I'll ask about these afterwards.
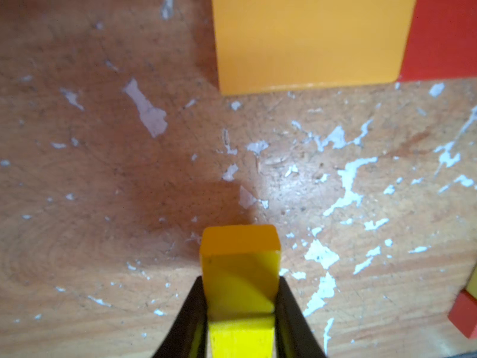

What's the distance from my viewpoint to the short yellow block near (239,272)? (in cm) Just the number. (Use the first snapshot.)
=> 7.4
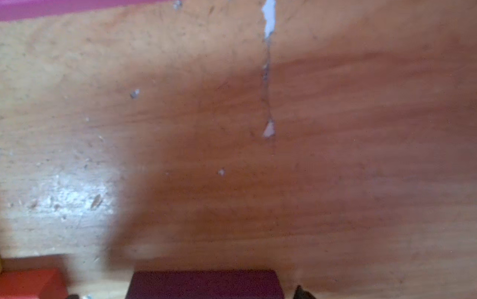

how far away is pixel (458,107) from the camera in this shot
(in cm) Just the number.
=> 9.8
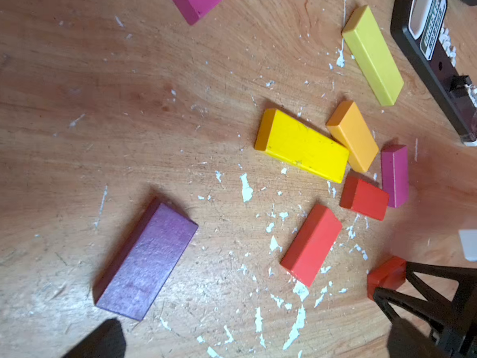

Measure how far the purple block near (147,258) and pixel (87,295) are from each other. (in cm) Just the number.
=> 3.7
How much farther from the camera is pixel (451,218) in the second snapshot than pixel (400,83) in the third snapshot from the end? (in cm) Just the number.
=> 2.8
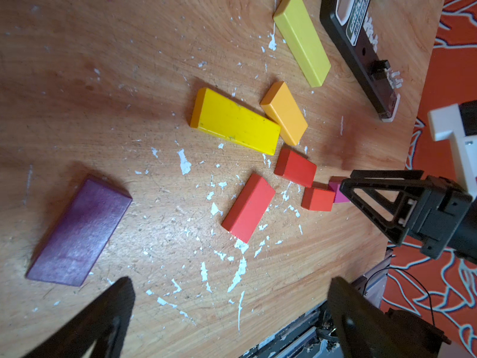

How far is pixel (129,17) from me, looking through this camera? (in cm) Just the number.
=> 12.0
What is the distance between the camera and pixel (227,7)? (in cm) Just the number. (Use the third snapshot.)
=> 17.5
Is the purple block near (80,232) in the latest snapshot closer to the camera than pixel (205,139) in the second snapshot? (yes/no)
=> no
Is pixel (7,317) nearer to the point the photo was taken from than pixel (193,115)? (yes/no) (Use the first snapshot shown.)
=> no
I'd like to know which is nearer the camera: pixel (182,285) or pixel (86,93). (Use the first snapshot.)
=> pixel (86,93)
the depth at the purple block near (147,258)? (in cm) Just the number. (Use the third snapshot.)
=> 15.3
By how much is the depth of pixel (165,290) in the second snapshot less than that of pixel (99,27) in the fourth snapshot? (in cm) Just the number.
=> 2.2
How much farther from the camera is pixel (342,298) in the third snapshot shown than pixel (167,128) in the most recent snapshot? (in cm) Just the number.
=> 13.1
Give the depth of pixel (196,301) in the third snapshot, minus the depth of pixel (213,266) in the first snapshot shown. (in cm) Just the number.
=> 11.7
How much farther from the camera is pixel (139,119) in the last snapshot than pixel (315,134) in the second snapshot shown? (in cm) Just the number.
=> 4.2
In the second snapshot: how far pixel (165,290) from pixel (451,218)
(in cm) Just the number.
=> 10.9
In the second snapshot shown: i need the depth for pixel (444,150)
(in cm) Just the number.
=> 10.1
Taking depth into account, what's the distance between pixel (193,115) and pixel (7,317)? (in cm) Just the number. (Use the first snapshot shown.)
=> 13.4
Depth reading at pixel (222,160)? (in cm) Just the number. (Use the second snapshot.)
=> 9.1
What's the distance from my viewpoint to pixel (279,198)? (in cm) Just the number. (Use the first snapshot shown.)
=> 9.5
